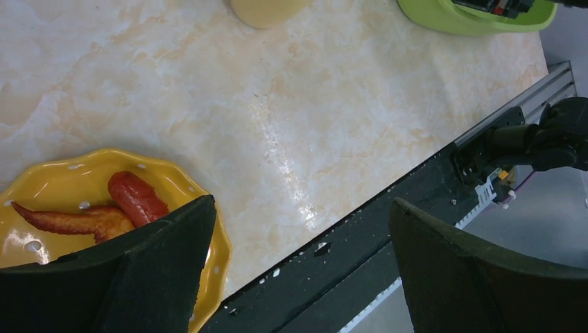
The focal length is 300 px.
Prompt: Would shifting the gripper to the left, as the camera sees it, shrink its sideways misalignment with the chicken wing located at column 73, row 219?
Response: Yes.

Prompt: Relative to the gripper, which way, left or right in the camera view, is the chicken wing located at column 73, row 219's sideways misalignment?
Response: Left.

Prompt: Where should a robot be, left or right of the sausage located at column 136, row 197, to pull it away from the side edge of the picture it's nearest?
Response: Right.

